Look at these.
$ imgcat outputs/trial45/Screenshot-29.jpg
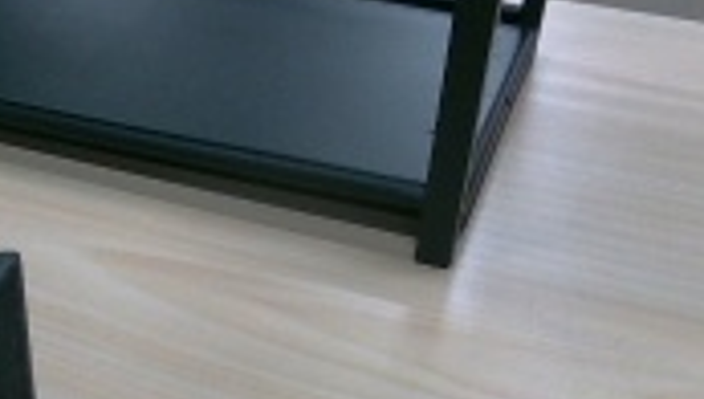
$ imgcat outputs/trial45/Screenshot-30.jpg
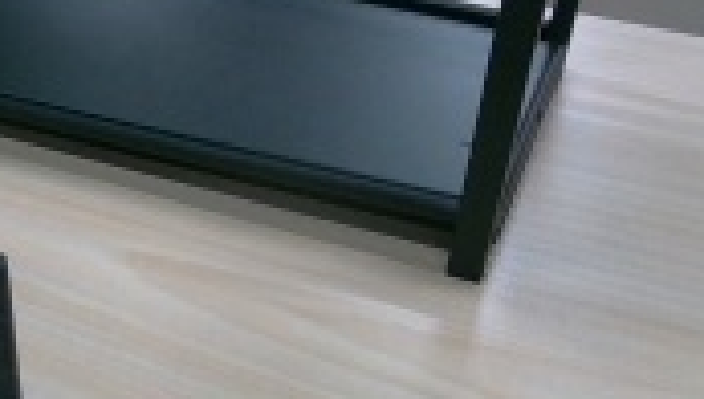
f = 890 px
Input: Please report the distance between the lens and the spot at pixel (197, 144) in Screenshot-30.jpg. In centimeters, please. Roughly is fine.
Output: Approx. 32cm.
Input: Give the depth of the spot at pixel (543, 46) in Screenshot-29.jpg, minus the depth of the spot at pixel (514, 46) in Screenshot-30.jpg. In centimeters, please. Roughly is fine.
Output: 23cm.
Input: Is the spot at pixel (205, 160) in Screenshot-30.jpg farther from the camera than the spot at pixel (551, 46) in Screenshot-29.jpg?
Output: No.
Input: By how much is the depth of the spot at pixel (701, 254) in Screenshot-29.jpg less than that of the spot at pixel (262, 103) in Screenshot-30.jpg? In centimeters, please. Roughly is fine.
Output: 6cm.
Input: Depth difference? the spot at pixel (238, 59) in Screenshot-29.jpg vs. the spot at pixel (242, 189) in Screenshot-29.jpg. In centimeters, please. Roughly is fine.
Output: Approx. 9cm.
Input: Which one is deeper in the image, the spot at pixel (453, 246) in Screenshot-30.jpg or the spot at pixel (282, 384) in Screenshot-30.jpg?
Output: The spot at pixel (453, 246) in Screenshot-30.jpg.
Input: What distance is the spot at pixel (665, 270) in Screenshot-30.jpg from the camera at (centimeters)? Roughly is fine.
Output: Approx. 31cm.
